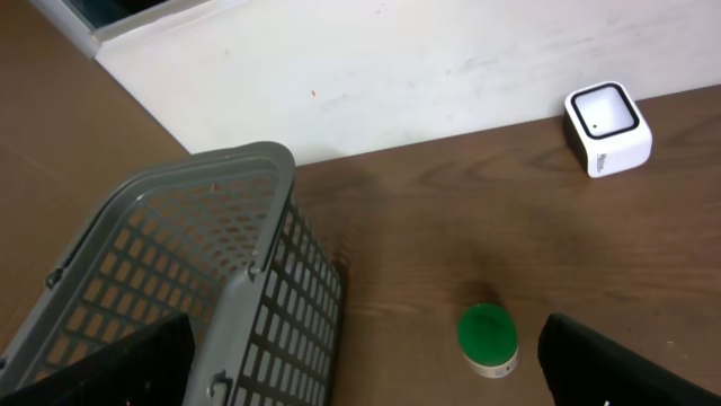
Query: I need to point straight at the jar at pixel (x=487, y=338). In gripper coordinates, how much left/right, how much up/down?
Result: You'd move 14.0 cm to the right and 24.5 cm down.
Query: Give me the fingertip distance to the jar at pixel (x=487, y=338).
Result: Around 36.4 cm to the jar at pixel (x=487, y=338).
